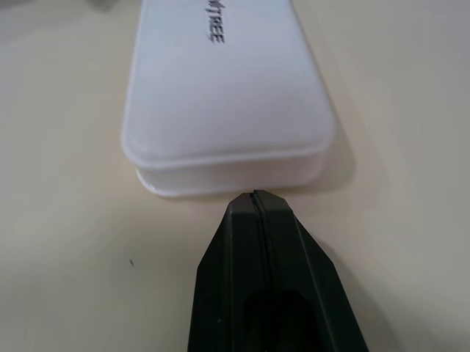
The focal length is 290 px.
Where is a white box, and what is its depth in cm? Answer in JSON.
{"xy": [211, 136], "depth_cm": 9.3}
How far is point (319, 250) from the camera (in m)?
0.07
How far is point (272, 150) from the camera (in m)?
0.09
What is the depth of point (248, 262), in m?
0.06
